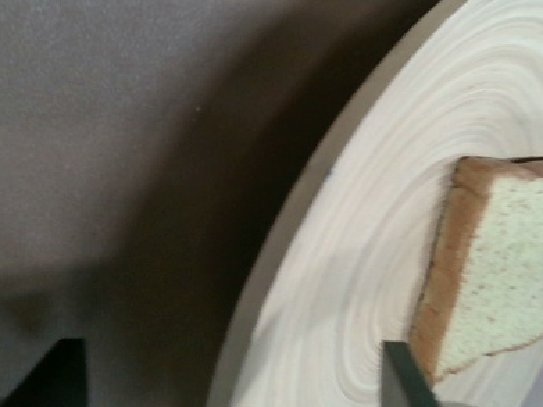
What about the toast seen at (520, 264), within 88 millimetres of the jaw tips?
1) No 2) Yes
1
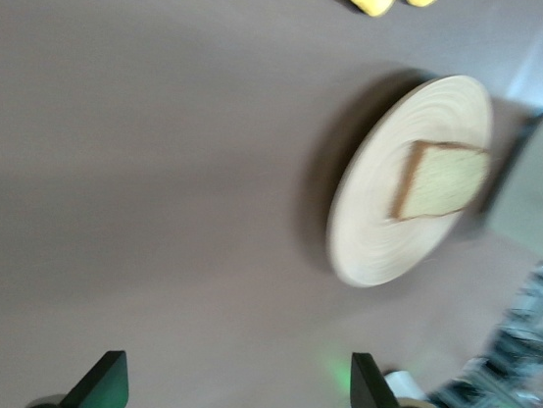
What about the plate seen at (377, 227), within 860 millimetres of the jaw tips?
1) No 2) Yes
2
